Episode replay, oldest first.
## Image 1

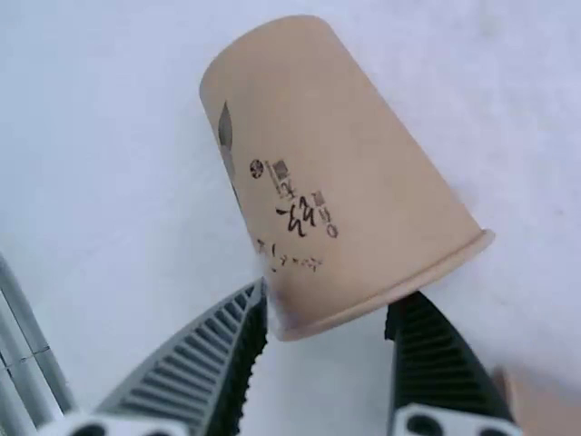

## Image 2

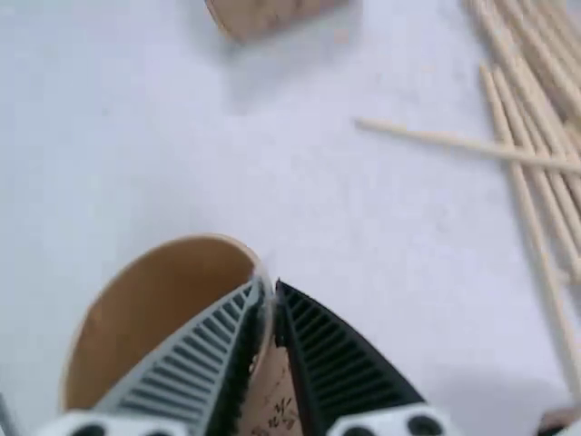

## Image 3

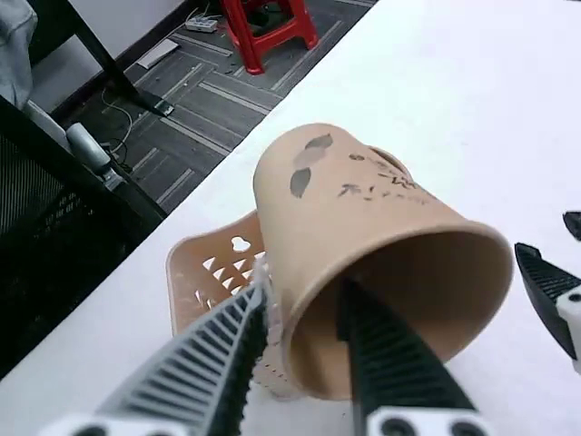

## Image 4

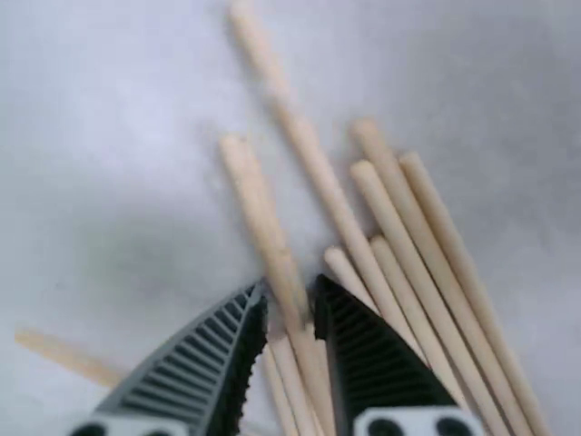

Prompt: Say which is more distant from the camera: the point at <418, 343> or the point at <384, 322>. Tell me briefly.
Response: The more distant is the point at <418, 343>.

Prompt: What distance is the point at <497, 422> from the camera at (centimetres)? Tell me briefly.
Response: I'd say 16.3 centimeters.

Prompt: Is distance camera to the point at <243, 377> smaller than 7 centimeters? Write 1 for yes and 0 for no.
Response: 0

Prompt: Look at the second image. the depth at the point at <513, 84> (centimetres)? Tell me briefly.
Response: 22.8 centimeters or so.

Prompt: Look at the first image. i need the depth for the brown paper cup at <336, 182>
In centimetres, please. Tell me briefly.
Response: Looks like 11.5 centimeters.

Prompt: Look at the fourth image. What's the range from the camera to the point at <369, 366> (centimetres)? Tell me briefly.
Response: Its depth is about 9.8 centimeters.

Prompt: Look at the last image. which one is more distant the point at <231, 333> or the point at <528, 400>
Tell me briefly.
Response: the point at <528, 400>

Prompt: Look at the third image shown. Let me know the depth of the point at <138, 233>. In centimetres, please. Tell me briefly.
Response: Looks like 72.3 centimeters.

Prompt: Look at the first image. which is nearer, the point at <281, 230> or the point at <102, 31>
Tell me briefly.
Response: I'd say the point at <281, 230>.

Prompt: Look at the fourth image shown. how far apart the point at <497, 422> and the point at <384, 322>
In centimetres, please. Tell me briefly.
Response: My estimate is 9.3 centimeters.

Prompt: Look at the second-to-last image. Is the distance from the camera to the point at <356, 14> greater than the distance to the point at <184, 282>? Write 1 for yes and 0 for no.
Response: 1

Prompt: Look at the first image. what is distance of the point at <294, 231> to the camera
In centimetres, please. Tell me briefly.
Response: About 11.9 centimeters from the camera.

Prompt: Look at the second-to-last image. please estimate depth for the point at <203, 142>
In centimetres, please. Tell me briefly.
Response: Its depth is about 149.1 centimeters.

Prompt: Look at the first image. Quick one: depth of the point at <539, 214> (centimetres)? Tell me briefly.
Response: The depth is 13.1 centimeters.

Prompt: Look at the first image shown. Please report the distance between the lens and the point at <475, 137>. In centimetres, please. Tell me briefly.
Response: Roughly 13.4 centimeters from the viewpoint.

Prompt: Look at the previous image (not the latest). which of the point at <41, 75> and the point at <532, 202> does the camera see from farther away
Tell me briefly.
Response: Farther: the point at <41, 75>

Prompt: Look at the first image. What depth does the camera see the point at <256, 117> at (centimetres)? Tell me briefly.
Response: 13.0 centimeters, roughly.

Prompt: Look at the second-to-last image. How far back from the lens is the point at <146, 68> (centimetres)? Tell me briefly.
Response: Roughly 177.6 centimeters.

